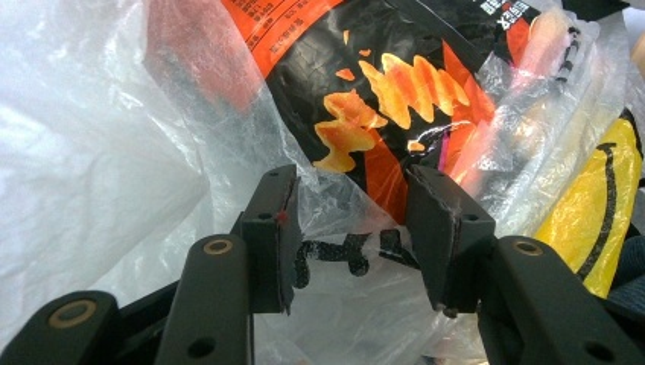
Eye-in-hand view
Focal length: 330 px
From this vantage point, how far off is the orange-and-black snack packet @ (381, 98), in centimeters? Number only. 11.0
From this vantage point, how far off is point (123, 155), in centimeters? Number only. 15.2
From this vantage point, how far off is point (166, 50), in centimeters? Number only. 13.7
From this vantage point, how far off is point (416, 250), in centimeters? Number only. 9.3
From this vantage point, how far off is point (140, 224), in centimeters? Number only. 14.3
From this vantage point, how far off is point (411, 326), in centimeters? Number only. 10.5
